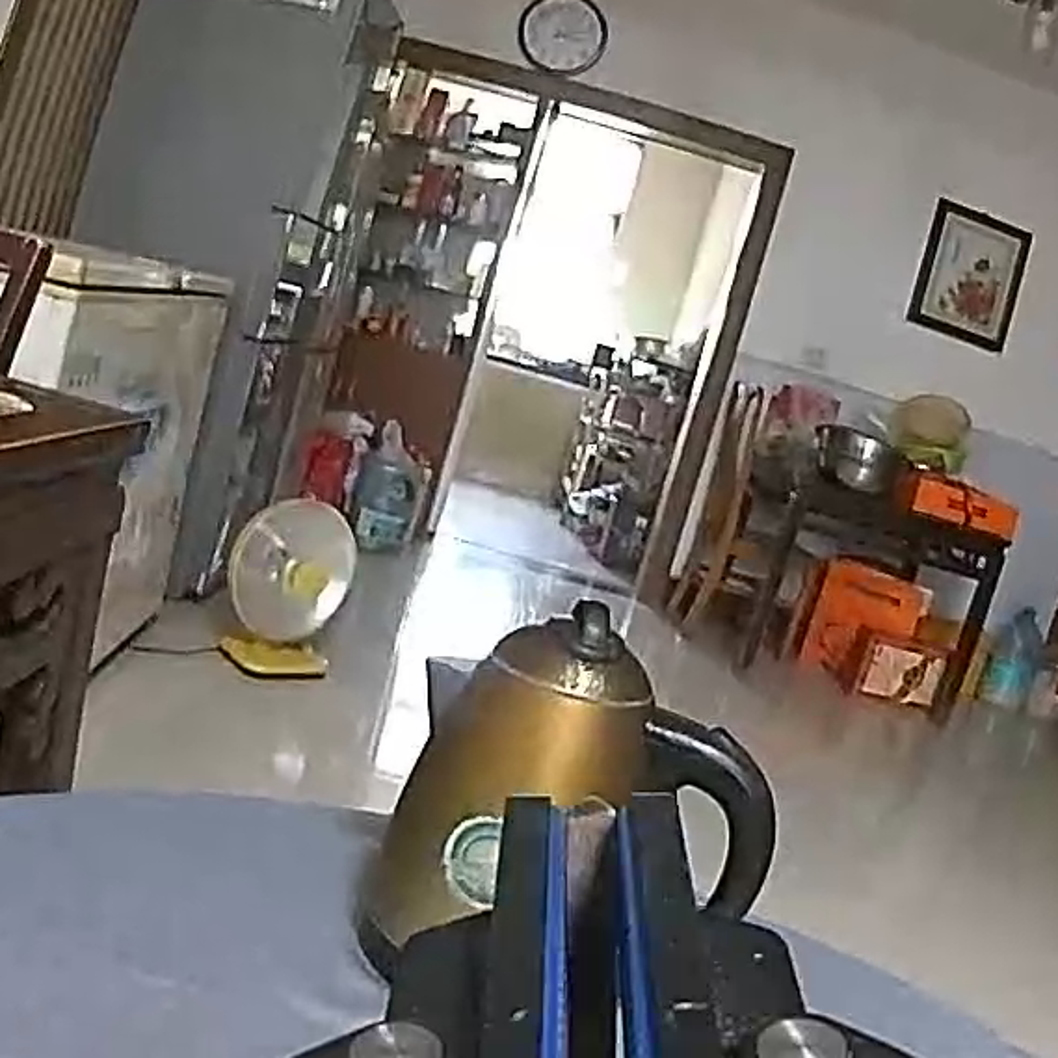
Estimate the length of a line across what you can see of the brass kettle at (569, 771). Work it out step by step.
True size ≈ 19.0 cm
Edges: (400, 796), (740, 747)
Apparent size = √((740 - 400)² + (796 - 747)²) = 344 px
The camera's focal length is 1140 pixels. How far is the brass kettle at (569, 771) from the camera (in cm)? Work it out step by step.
Depth = focal length · true size / apparent size = 1140 · 19.0 / 344 = 63.0 cm
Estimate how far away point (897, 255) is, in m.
4.750
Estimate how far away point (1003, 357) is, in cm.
481.8
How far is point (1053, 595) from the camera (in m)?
4.941
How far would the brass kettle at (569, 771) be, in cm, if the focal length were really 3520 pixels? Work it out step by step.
Depth = focal length · true size / apparent size = 3520 · 19.0 / 344 = 194.4 cm
